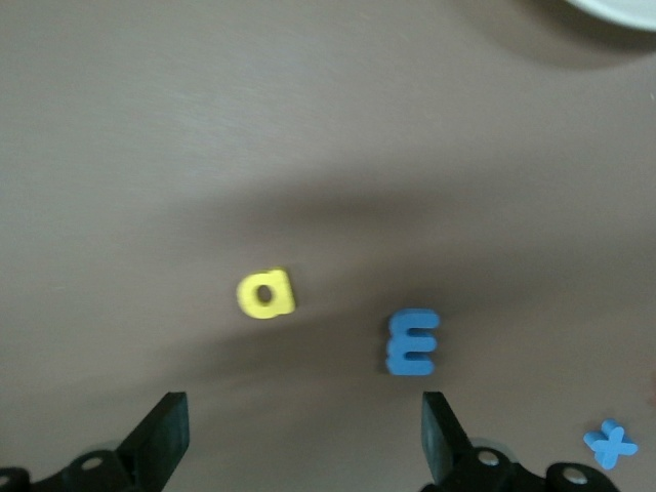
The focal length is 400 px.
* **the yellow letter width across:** 2.8 centimeters
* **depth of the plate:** 17.3 centimeters
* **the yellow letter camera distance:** 20.3 centimeters
